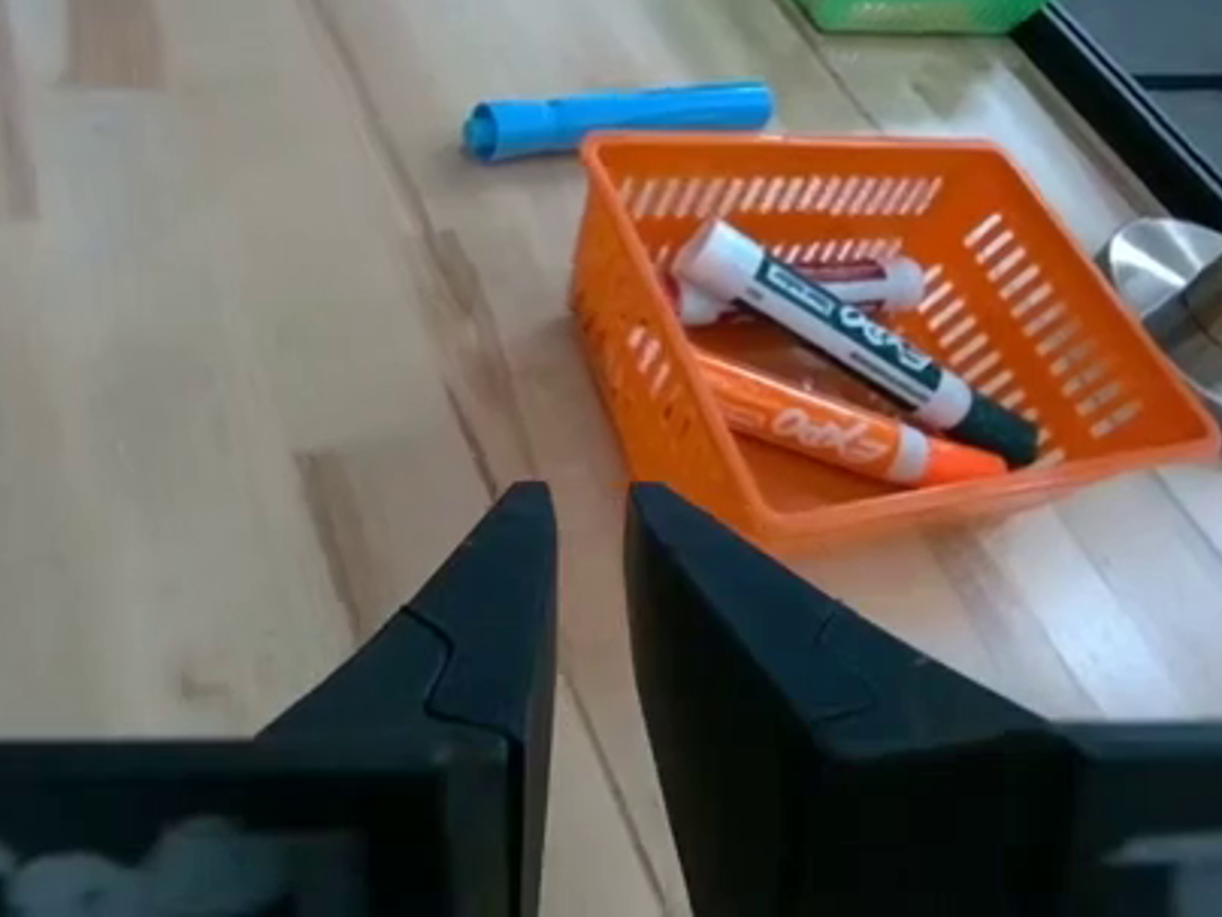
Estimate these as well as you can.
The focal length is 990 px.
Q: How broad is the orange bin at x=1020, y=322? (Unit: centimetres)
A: 15.6
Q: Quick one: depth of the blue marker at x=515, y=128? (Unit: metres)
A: 0.308
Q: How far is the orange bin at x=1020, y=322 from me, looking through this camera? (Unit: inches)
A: 11.6
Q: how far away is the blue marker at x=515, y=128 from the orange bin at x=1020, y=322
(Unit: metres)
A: 0.164
